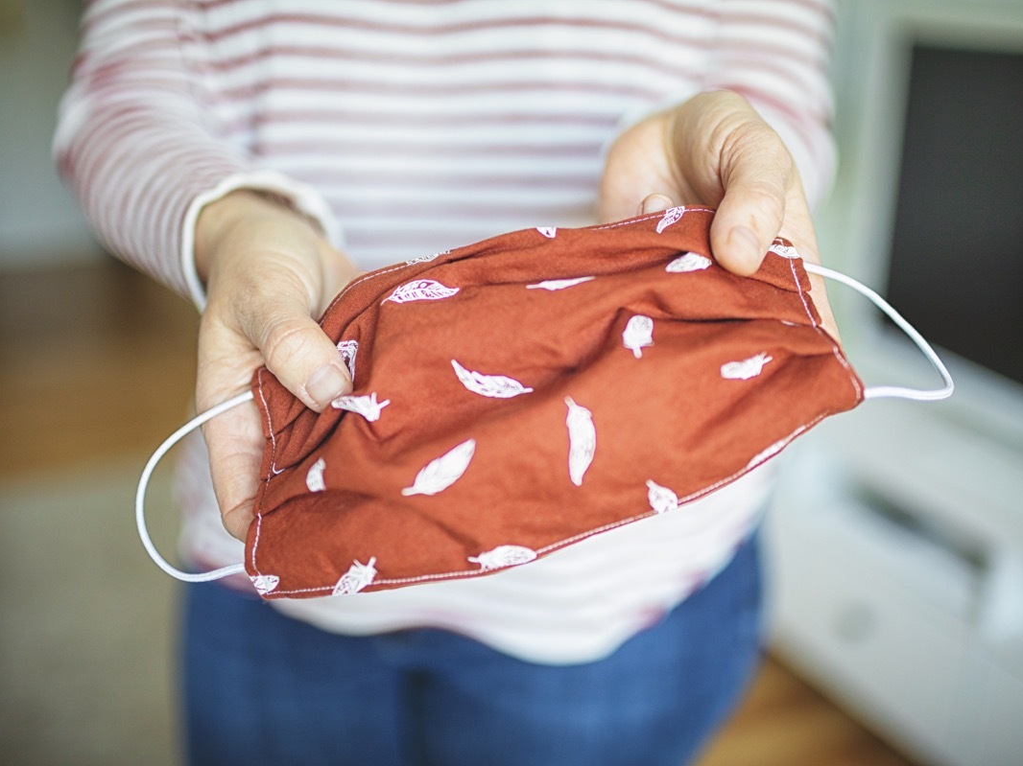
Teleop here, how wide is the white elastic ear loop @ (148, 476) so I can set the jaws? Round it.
roughly 5 cm
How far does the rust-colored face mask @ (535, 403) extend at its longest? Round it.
23 cm.
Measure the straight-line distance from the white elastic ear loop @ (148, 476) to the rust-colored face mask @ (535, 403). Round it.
Close to 13 cm.
